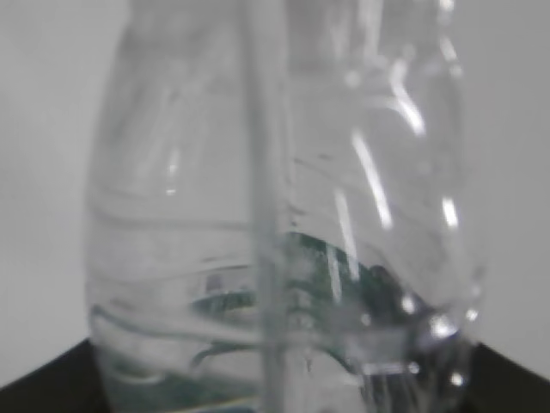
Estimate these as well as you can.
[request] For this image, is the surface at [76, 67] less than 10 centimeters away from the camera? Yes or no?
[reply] No
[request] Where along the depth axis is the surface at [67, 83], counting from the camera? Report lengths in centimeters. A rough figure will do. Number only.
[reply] 37
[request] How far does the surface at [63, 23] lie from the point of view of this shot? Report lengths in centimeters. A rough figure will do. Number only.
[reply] 36
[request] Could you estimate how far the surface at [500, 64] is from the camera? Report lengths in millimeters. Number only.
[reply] 331
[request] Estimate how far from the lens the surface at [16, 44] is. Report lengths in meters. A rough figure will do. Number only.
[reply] 0.36
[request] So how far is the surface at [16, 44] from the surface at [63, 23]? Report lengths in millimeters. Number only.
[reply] 42
